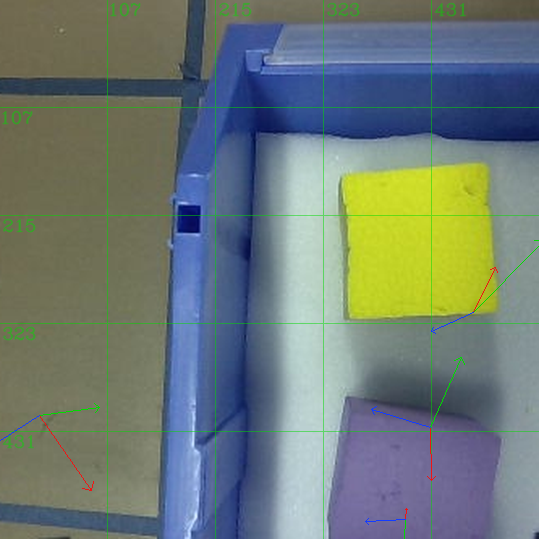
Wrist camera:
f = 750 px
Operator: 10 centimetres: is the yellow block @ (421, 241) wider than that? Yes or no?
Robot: no
